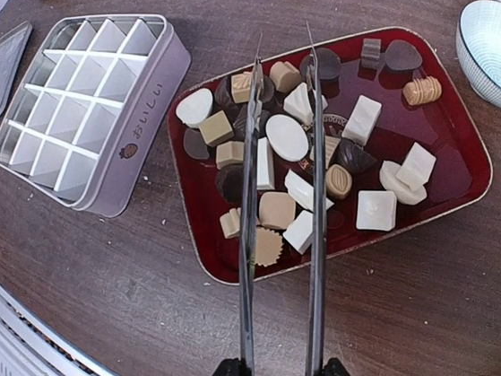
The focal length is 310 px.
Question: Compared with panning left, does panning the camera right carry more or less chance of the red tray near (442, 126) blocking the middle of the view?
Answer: More.

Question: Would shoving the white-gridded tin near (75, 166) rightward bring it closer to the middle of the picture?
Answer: Yes.

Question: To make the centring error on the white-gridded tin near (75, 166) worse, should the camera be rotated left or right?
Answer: Right.

